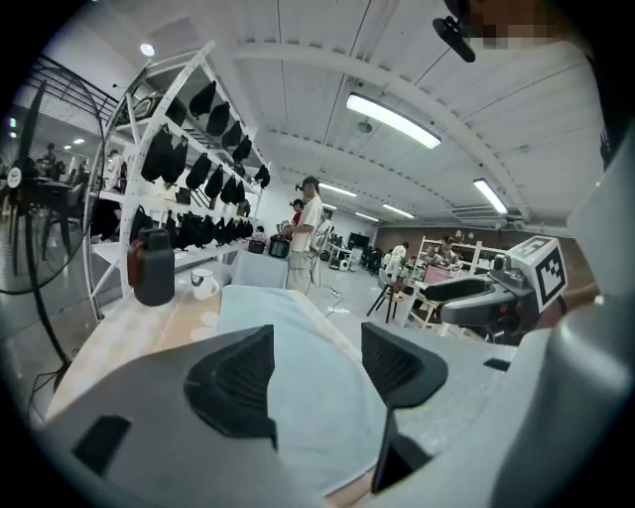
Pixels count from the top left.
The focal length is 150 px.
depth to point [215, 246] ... 4 ft
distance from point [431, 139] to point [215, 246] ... 9 ft
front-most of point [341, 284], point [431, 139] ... point [431, 139]
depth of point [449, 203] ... 11 ft
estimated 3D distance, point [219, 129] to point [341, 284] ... 12 ft
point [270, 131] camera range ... 9 ft
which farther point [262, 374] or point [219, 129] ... point [219, 129]
